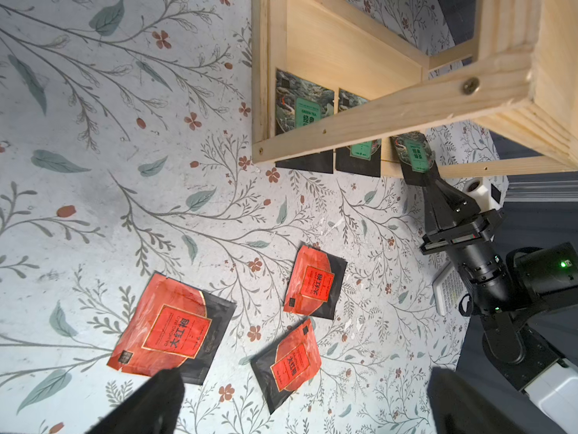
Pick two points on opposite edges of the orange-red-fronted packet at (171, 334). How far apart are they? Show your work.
True span ≈ 8.5 cm
Edges: (132, 317), (215, 353)
Apparent span = sqrt((215 - 132)^2 + (353 - 317)^2) = 90 px
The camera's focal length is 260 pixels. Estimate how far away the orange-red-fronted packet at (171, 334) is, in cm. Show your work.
Depth = focal length * true span / apparent span = 260 * 8.5 / 90 = 24.6 cm
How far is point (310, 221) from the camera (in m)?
0.33
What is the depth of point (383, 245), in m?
0.43
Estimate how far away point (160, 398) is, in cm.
8.3
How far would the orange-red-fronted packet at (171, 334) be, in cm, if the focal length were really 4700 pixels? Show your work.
Depth = focal length * true span / apparent span = 4700 * 8.5 / 90 = 443.9 cm
